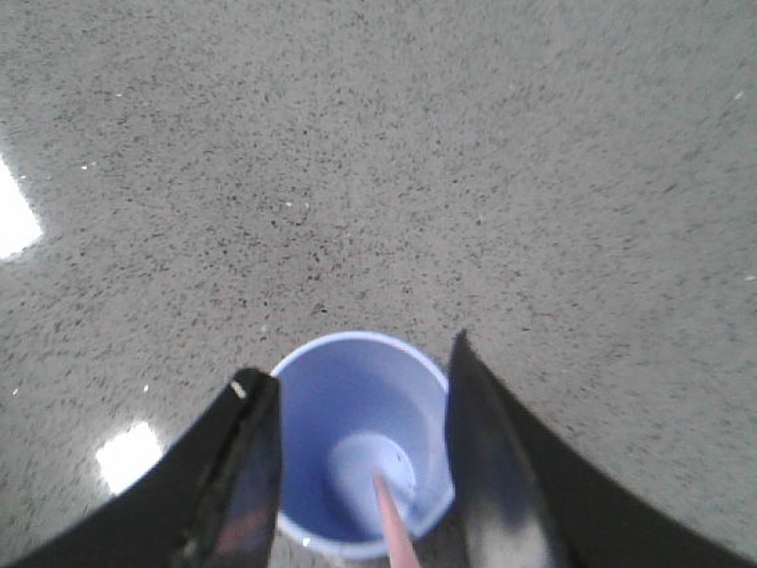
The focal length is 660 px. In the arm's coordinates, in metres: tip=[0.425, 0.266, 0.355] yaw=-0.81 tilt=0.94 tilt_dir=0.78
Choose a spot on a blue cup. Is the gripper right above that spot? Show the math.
Blue cup: pixel (365, 394)
Going straight down, the gripper lands at: (371, 533)
Error right in the image ≈ -0.002 m
Error up in the image ≈ 0.065 m
Image right, in the arm's axes = (cos(yaw), sin(yaw)) = (cos(-0.81), sin(-0.81)) = (0.689, -0.724)
Image up, in the arm's axes = (-sin(yaw), cos(yaw)) = (0.724, 0.689)
Move = error right × image right + error up × image up = -0.002 × (0.689, -0.724) + 0.065 × (0.724, 0.689) = (0.046, 0.046) m
Target = tip + move = (0.425, 0.266) + (0.046, 0.046) = (0.471, 0.312) m
Distance to move = √(0.046² + 0.046²) = 0.065 m
Lined up (within 0.02 m)? 0.065 ≥ 0.02, so no
